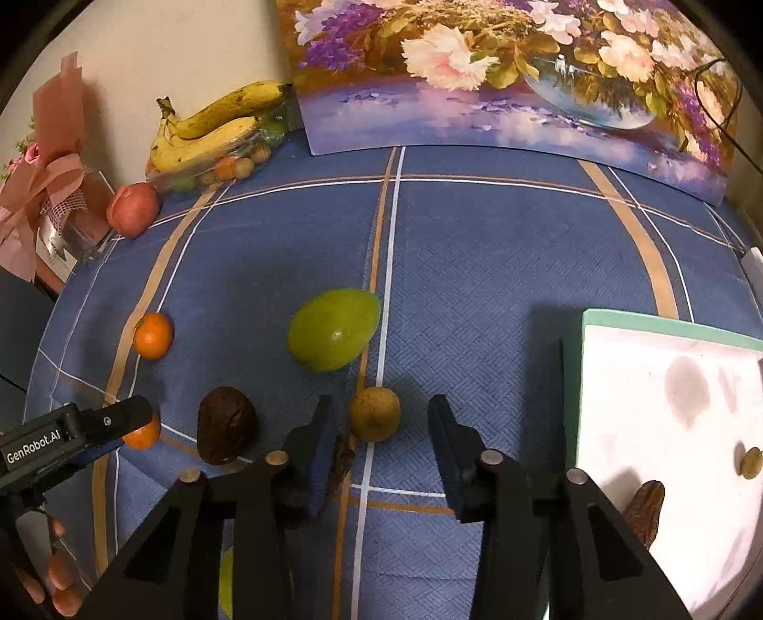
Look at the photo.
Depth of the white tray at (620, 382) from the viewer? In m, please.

0.121

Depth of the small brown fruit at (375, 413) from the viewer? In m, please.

0.124

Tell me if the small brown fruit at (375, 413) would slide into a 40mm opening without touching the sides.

yes

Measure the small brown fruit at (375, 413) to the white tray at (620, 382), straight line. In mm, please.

137

